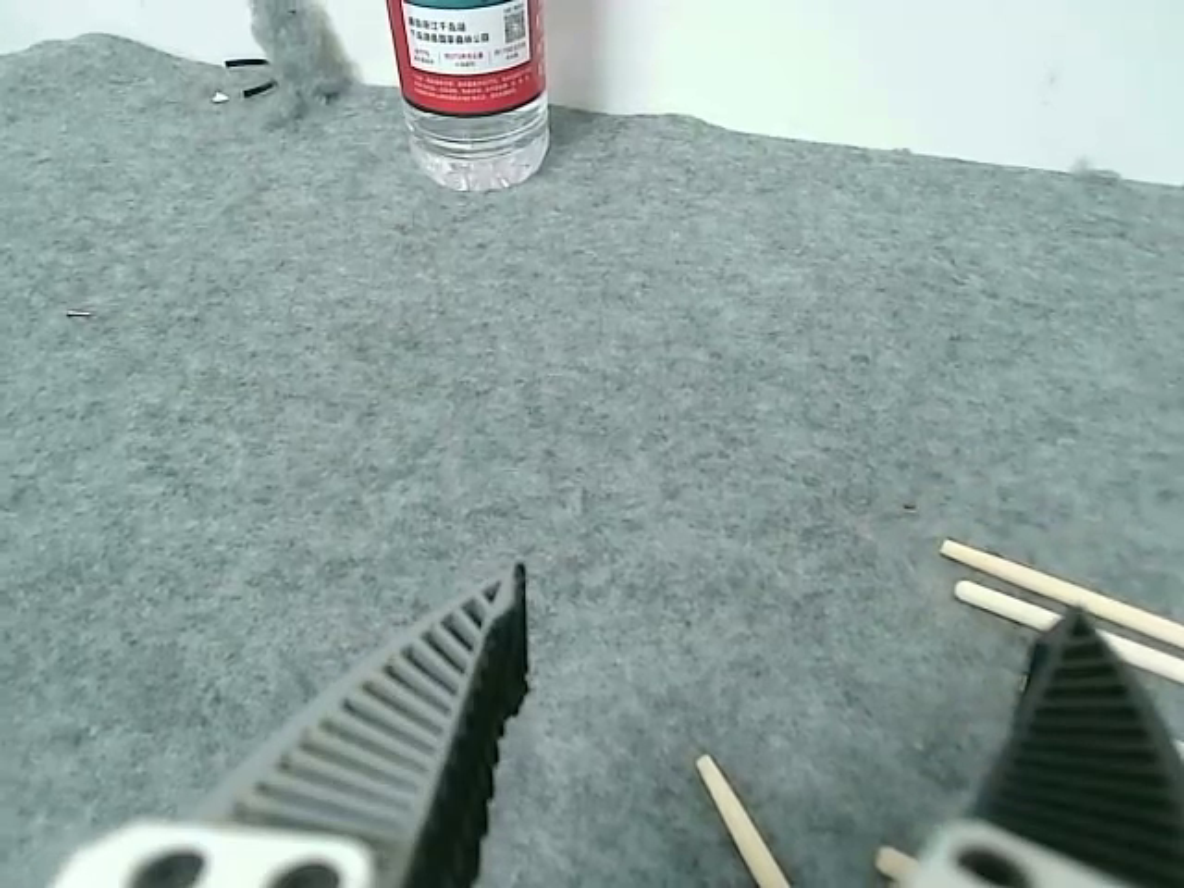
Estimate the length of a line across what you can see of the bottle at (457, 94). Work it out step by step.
Real size: about 5.9 cm
Endpoints: (403, 97), (547, 90)
Size in pixels = sqrt((547 - 403)^2 + (97 - 90)^2) = 144 px
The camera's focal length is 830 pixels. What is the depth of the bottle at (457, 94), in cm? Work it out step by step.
Distance = focal length * real size / size in pixels = 830 * 5.9 / 144 = 34.0 cm
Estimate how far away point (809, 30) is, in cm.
36.1
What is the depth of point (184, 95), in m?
0.426
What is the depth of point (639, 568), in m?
0.231
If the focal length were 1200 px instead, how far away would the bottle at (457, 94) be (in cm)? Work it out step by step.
Distance = focal length * real size / size in pixels = 1200 * 5.9 / 144 = 49.2 cm
